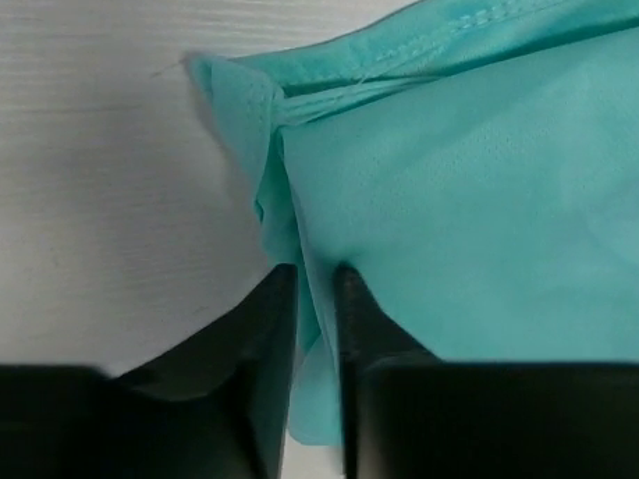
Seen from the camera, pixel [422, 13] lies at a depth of 14.8 centimetres.
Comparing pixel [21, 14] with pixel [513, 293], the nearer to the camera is pixel [21, 14].
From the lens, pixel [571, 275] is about 22.2 centimetres away.
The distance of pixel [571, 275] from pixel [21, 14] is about 20.8 centimetres.
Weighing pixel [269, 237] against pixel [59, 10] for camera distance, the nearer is pixel [59, 10].
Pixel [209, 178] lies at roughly 16.0 centimetres from the camera.
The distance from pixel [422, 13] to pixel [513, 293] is 11.9 centimetres.
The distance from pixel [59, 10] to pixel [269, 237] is 8.3 centimetres.
